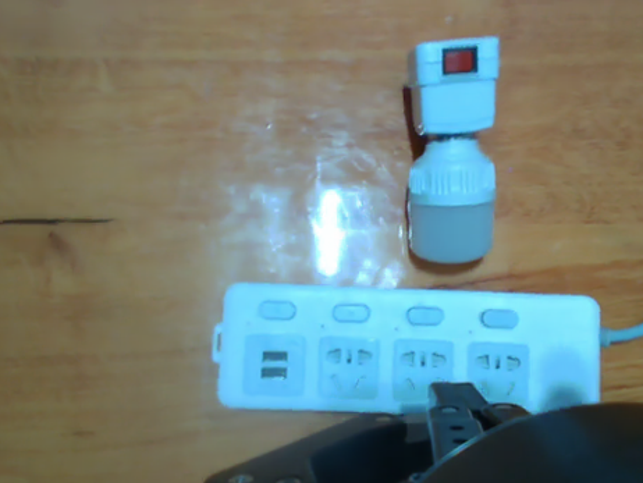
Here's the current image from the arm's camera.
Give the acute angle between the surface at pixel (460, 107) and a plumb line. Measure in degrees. 61 deg
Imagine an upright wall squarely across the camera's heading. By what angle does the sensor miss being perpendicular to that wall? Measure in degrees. 7 deg
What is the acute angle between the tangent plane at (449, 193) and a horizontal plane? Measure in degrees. 15 deg
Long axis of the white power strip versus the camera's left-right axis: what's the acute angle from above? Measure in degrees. 2 deg
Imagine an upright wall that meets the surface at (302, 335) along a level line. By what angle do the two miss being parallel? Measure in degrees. 89 deg
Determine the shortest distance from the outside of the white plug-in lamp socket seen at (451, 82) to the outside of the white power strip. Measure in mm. 16 millimeters
